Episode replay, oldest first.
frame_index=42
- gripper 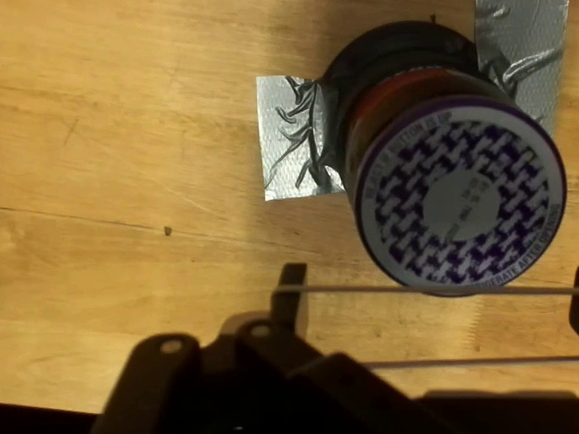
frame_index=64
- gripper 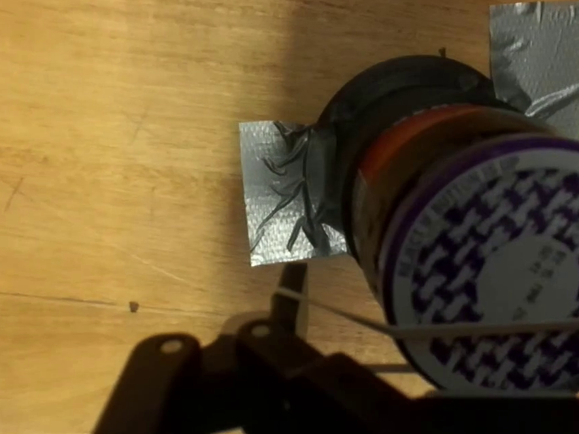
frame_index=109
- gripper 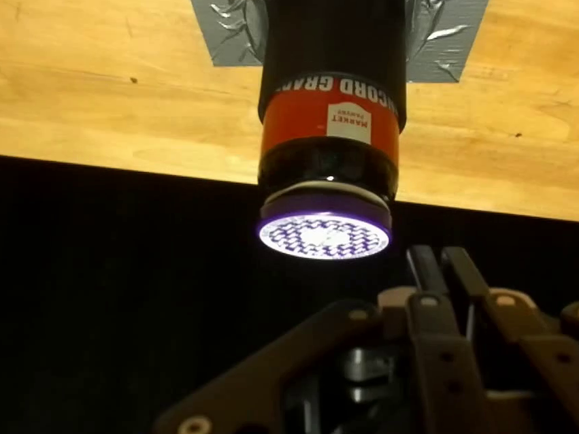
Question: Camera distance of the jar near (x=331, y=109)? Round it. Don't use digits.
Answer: twenty-three centimetres

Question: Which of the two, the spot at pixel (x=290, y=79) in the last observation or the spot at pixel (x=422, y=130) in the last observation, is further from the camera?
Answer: the spot at pixel (x=422, y=130) in the last observation

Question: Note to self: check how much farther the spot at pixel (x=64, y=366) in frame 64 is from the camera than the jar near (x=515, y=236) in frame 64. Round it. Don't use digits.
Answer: seventeen centimetres

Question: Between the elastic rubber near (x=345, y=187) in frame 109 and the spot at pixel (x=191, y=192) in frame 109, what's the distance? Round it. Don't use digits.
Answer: fifty-four centimetres

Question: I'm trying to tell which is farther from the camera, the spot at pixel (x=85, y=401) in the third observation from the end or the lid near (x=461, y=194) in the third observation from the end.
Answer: the spot at pixel (x=85, y=401) in the third observation from the end

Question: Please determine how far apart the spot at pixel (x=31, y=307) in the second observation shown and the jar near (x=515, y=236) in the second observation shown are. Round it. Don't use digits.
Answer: twenty-four centimetres

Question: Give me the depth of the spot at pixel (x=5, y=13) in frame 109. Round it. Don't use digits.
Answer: thirty-two centimetres

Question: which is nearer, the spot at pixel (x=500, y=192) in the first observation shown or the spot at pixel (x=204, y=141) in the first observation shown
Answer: the spot at pixel (x=500, y=192) in the first observation shown

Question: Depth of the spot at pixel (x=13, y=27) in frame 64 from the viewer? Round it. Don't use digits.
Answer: twenty-three centimetres

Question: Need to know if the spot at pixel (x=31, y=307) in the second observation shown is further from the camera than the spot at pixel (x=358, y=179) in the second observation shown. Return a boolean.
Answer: true

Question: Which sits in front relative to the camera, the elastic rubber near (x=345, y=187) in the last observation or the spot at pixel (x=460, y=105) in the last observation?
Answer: the elastic rubber near (x=345, y=187) in the last observation

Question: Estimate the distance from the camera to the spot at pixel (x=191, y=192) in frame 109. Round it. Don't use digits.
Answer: seventy-three centimetres

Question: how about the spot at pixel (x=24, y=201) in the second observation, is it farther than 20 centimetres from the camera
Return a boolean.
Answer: true

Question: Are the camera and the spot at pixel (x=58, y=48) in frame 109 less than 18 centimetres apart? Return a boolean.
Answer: false

